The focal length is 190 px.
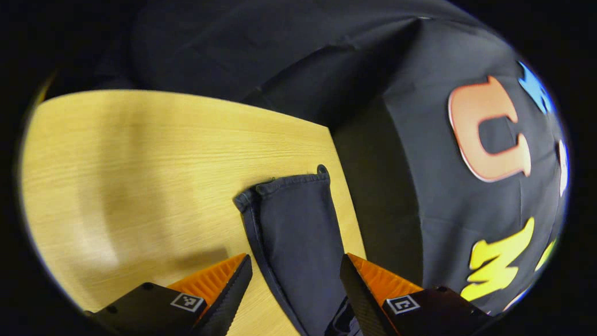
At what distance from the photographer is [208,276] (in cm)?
8.7

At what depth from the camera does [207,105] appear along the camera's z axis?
8.37 inches

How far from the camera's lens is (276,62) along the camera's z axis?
520mm

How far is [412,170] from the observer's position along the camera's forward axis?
41.4cm

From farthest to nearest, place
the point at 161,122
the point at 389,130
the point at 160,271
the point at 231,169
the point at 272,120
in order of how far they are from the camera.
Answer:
the point at 389,130 → the point at 272,120 → the point at 231,169 → the point at 161,122 → the point at 160,271

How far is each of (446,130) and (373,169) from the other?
9.65 inches

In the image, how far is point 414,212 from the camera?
0.412 meters

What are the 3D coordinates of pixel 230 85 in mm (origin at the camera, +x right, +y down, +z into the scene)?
(-252, -352, 589)

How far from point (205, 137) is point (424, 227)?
547mm

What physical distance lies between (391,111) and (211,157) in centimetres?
44.6

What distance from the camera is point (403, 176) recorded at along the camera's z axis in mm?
427

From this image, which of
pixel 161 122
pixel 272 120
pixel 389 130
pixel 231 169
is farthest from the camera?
pixel 389 130

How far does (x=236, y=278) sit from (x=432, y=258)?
55.7cm

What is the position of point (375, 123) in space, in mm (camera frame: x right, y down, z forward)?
(208, -144, 460)

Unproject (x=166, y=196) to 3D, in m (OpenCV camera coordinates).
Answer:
(-0.128, 0.027, 0.144)

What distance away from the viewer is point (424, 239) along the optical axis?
39.3 centimetres

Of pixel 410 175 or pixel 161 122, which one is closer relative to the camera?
pixel 161 122

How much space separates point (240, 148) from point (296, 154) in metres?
0.139

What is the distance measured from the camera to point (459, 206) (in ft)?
1.107

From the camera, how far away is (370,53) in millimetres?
428

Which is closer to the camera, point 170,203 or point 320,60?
point 170,203

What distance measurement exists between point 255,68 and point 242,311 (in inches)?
27.75

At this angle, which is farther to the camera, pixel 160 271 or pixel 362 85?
pixel 362 85
